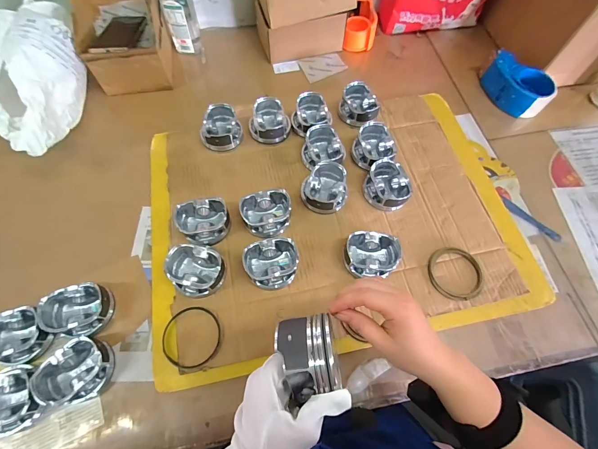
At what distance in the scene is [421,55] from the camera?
740 mm

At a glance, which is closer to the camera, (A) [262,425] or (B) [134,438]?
(A) [262,425]

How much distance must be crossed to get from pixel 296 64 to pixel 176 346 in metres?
0.654

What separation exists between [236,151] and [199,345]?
0.372 meters

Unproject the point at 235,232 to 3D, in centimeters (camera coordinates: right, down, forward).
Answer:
(-11.5, 1.4, 53.5)

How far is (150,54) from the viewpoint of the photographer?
0.605m

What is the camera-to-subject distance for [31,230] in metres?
0.530

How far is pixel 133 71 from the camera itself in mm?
627

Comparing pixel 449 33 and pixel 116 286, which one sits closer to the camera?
pixel 116 286

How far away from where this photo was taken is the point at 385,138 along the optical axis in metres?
0.592

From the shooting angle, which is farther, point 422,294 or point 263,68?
point 263,68

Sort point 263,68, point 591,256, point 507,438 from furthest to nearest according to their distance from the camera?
point 263,68
point 591,256
point 507,438

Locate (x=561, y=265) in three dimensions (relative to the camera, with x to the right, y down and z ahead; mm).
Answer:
(458, 73, 535)

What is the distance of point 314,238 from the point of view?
537mm

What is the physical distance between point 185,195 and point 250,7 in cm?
52.8

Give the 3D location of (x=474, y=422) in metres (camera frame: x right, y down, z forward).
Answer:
(0.160, 0.182, 0.277)

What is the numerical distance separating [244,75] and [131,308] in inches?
27.37

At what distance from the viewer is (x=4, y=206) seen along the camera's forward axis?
54.6 centimetres

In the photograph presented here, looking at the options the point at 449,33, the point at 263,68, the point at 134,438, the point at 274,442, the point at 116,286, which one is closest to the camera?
the point at 274,442

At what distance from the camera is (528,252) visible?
54.3 centimetres

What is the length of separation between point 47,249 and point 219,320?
0.352 m

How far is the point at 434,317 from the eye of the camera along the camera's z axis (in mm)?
488

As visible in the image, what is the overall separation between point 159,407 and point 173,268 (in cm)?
20.1
